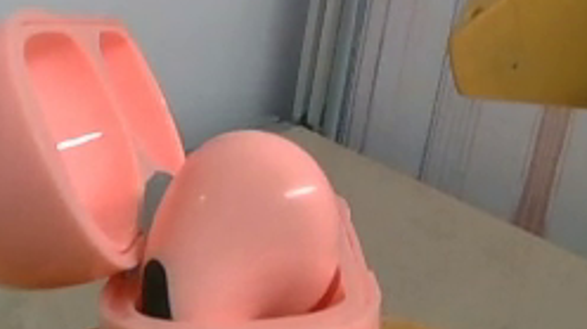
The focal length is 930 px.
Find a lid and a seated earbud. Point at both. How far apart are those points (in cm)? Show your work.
Lid: at (39, 133), depth ≈ 6.2 cm
Seated earbud: at (244, 240), depth ≈ 6.7 cm
Gap across the image ≈ 1.6 cm
Depth gap = 6.7 - 6.2 = 0.5 cm
Distance = √(gap across the image² + depth gap²) = √(1.6² + 0.5²) = 1.7 cm
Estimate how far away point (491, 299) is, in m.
0.688
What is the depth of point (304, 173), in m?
0.070
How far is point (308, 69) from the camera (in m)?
1.002
